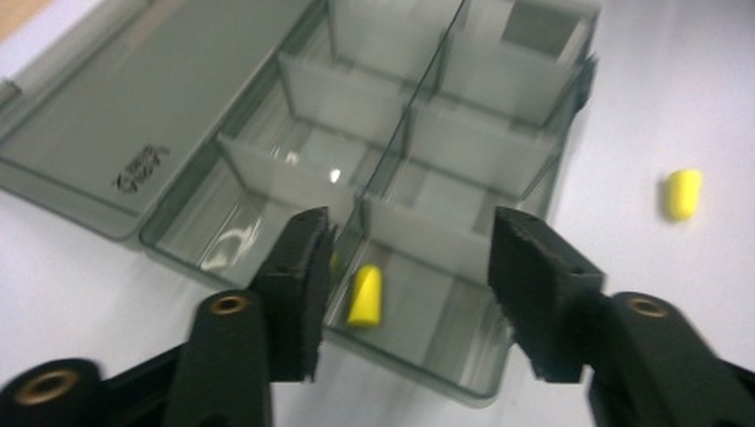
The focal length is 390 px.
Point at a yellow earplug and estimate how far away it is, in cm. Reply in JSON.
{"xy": [367, 280], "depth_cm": 15.8}
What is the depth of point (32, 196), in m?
0.179
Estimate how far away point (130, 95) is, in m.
0.210
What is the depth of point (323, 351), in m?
0.161
